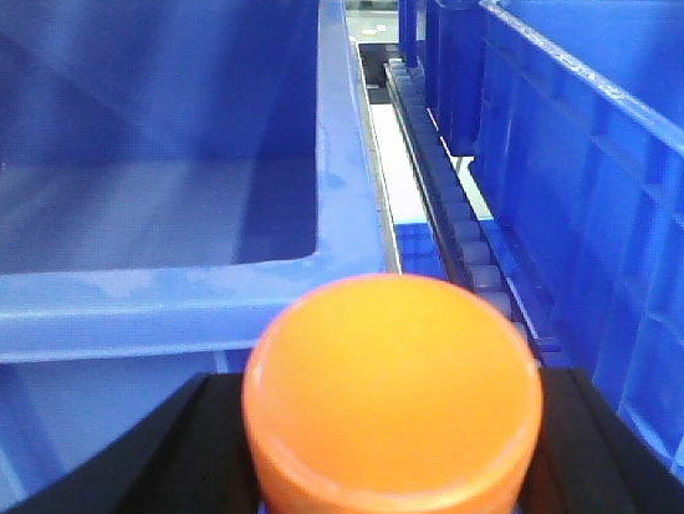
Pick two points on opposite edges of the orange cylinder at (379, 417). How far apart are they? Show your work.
True size ≈ 4.2 cm
Endpoints: (243, 417), (541, 417)
Size in pixels = 541 - 243 = 298 px
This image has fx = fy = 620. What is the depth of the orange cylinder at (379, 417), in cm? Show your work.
Distance from the camera = focal length × true size / size in pixels = 620 × 4.2 / 298 = 8.7 cm
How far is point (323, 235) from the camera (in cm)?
16.0
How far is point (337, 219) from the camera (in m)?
0.164
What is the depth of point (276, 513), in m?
0.088
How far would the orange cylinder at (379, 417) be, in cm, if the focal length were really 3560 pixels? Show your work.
Distance from the camera = focal length × true size / size in pixels = 3560 × 4.2 / 298 = 50.2 cm
